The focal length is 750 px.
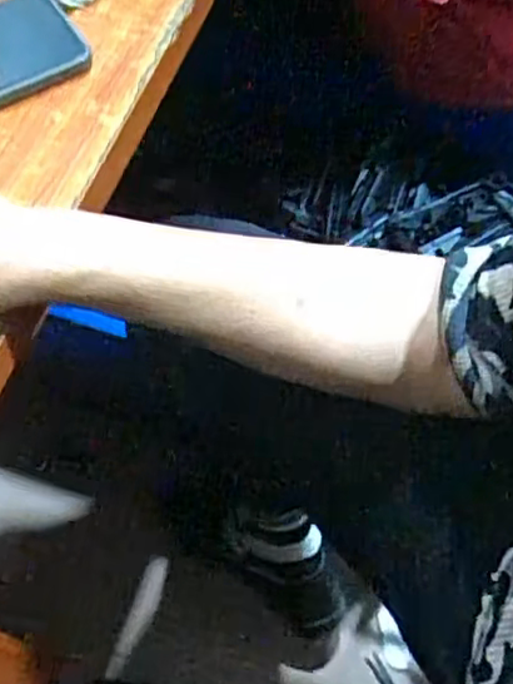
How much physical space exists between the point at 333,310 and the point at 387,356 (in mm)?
37

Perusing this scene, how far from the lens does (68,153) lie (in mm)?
430

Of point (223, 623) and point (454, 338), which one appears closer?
point (454, 338)

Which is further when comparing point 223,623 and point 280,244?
point 223,623

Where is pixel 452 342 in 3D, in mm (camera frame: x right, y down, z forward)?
(94, 0, 364)

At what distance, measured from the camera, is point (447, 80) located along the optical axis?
740 mm

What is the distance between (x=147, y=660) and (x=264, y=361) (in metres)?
0.591

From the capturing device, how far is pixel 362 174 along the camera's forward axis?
2.714 feet

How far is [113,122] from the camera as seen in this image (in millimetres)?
434

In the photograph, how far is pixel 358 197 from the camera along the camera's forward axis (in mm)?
816

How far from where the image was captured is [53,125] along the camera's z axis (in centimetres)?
43.1

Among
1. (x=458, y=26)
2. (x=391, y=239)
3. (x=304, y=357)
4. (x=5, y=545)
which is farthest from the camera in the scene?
(x=5, y=545)

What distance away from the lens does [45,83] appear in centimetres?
44.1

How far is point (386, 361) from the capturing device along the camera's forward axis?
389 mm

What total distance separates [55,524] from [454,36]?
2.329 feet

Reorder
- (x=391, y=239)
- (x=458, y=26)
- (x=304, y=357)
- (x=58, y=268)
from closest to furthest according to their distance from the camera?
(x=58, y=268) → (x=304, y=357) → (x=458, y=26) → (x=391, y=239)

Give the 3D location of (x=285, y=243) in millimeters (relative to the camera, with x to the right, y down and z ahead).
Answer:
(16, -53, 403)

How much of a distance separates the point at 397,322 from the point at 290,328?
54mm

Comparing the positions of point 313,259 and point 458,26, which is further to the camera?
point 458,26

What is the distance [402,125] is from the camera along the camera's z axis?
2.579ft

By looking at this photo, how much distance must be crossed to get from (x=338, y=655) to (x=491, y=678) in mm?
597

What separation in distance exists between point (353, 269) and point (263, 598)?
590 millimetres

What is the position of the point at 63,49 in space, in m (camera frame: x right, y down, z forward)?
(-0.118, -0.178, 0.446)
